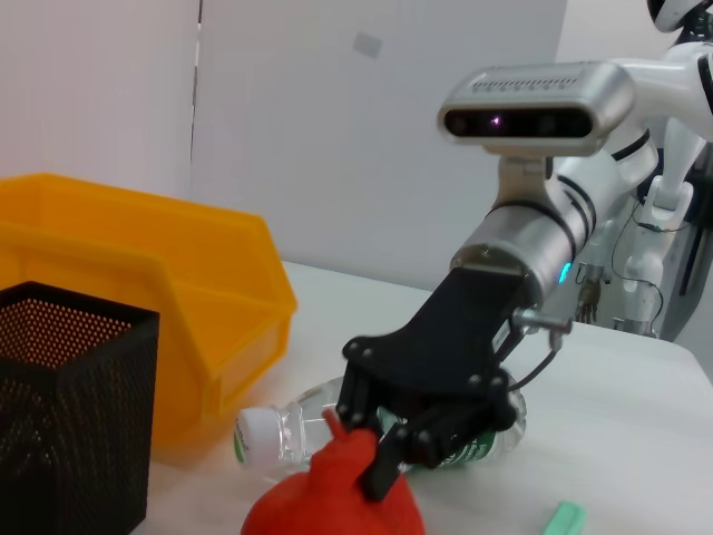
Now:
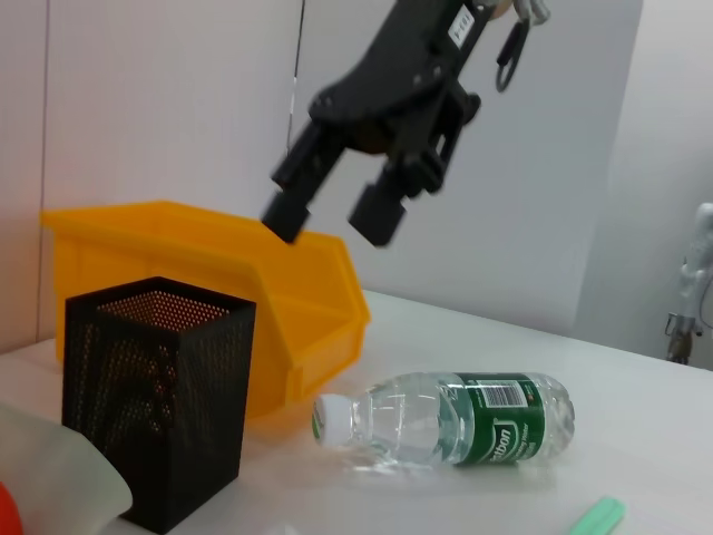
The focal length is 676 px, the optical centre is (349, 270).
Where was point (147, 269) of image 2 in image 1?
[21, 265]
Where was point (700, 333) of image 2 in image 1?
[608, 281]
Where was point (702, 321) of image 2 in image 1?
[612, 270]
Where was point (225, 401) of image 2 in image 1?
[125, 437]
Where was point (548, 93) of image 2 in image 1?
[478, 45]
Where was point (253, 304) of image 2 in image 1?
[156, 315]
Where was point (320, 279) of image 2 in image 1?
[237, 264]
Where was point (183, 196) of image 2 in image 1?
[71, 165]
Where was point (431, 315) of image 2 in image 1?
[359, 289]
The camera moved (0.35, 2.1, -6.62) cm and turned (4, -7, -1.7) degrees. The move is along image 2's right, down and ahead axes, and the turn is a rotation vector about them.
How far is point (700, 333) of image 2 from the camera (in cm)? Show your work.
Match in image 1: (608, 281)
Lens distortion: small
Corrected for the turn = (608, 281) rotated by (-4, 7, 1.7) degrees = (708, 340)
Disparity in x = 708 - 700 = 8 px, too small to triangulate
Depth by eye: about 228.1 cm
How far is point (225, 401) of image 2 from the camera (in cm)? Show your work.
Match in image 1: (125, 437)
Lens distortion: small
Corrected for the turn = (125, 437) rotated by (-4, 7, 1.7) degrees = (205, 476)
Disparity in y = 476 - 401 = 75 px
Pixels from centre = 476 - 270 = 206 px
Depth = (focal length * move down - pixels from centre * move ahead) / disparity = (676 * 2.1 - 206 * (-6.62)) / 75 = (1419.6 - (-1363.72)) / 75 = 2783.32 / 75 = 37.1 cm
